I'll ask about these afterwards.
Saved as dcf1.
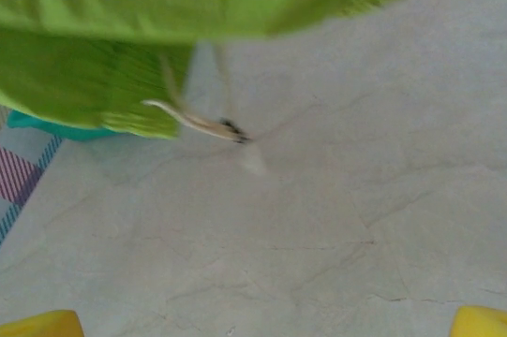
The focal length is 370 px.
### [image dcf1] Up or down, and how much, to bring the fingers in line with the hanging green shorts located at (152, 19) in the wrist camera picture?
up by 2.7 inches

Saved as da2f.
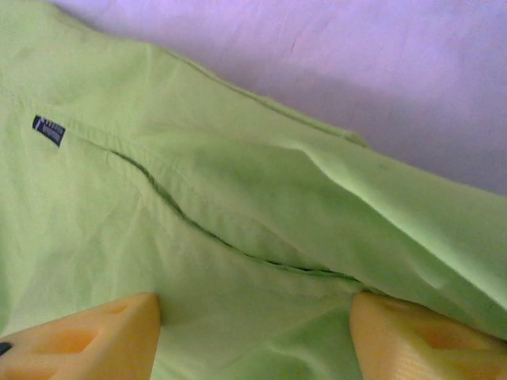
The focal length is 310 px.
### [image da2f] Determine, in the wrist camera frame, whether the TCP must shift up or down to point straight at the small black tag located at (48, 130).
up

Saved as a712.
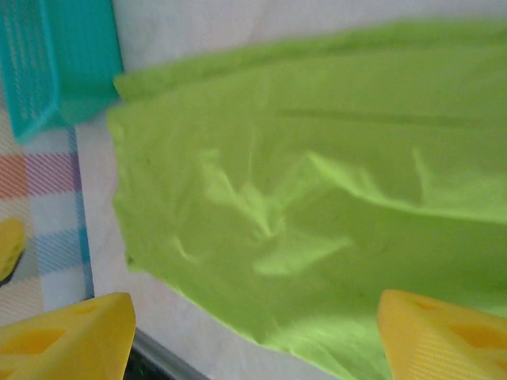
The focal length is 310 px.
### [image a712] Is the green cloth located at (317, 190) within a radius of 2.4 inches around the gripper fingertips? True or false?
false

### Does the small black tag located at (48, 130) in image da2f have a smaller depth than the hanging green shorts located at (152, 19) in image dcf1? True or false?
true

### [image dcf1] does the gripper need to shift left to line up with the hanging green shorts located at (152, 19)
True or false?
true

